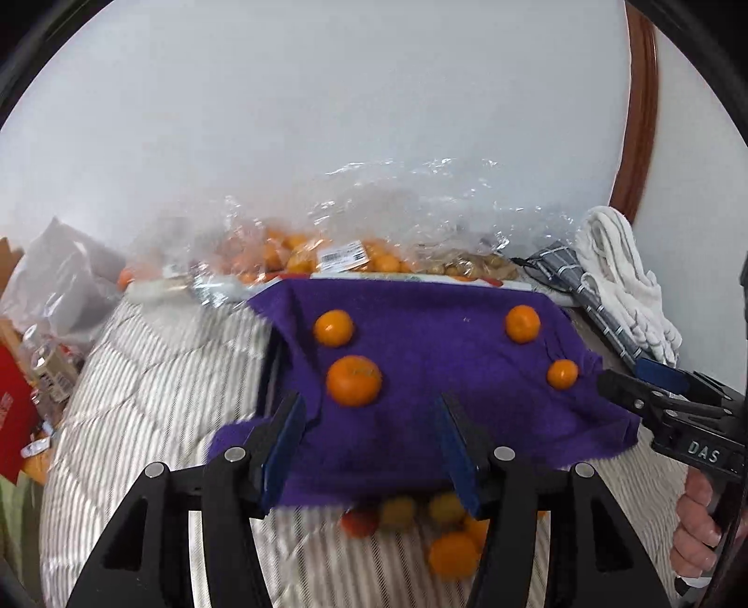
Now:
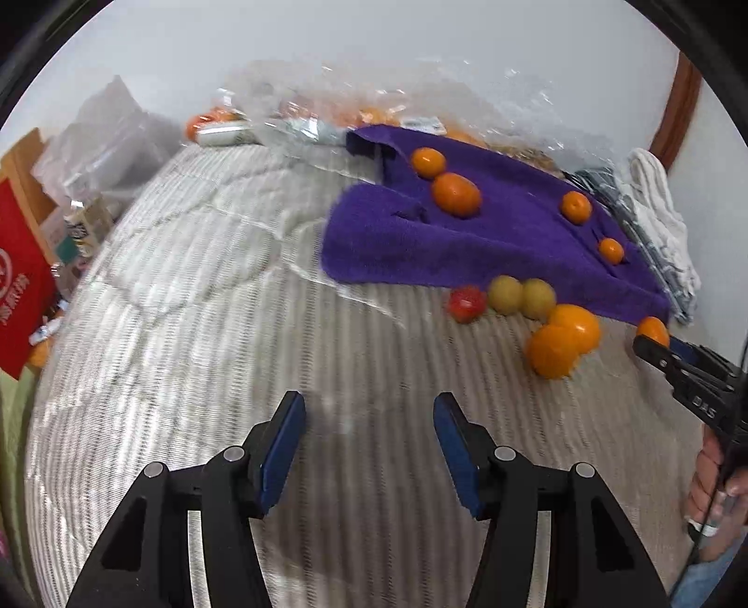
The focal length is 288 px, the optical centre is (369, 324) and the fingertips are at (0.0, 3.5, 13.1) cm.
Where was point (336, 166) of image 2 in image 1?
[243, 340]
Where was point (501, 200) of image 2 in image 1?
[421, 350]
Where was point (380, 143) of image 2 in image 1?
[271, 325]
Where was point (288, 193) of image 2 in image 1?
[194, 391]
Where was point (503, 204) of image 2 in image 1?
[422, 354]
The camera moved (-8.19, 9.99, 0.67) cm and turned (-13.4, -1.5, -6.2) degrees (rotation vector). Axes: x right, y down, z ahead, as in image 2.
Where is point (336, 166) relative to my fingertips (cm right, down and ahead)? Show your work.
In image 1: (243, 340)
Lens distortion: too large to triangulate
Depth by eye ~ 25.6 cm
Right of the camera ~ -3.3 cm
Down from the camera ~ -15.8 cm
Offset = (right, down, depth) - fingertips = (-3.3, -15.8, 25.6) - (0.0, 3.5, 13.1) = (-3.3, -19.3, 12.5) cm
Would closing now pinch that exact spot? no
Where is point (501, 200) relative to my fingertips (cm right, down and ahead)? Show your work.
In image 1: (421, 350)
Lens distortion: too large to triangulate
Depth by eye ~ 26.2 cm
Right of the camera ~ 14.0 cm
Down from the camera ~ -13.1 cm
Offset = (right, down, depth) - fingertips = (14.0, -13.1, 26.2) - (0.0, 3.5, 13.1) = (14.0, -16.6, 13.1) cm
Would closing now pinch that exact spot? no
